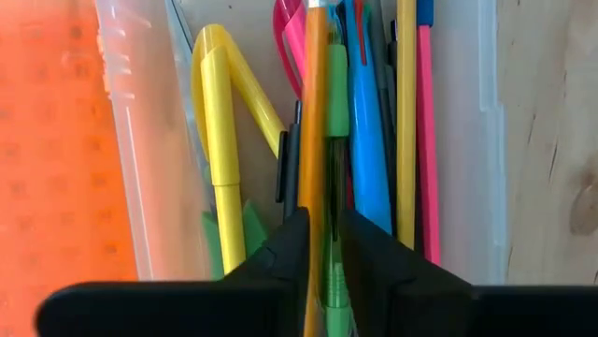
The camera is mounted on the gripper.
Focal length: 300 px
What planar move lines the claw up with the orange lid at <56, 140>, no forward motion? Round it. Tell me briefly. 12cm left and 2cm up in the gripper's own frame.
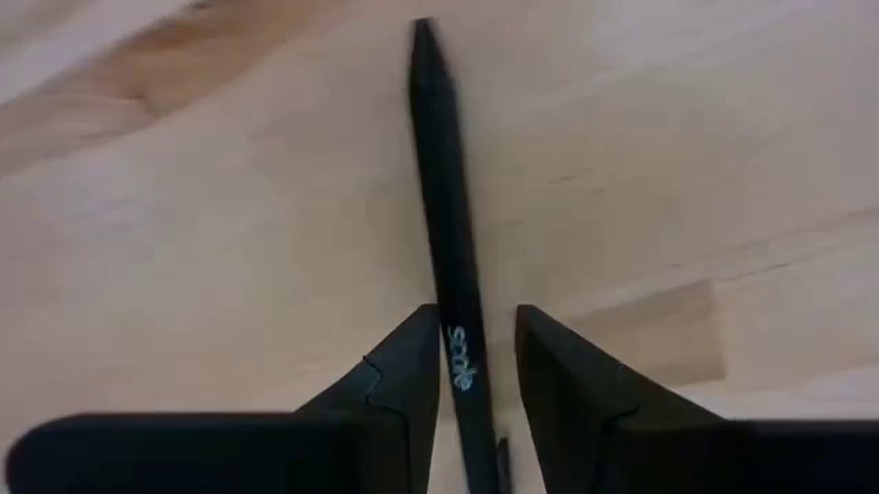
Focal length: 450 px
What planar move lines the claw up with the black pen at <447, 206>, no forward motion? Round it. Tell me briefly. 1cm left and 3cm up in the gripper's own frame.
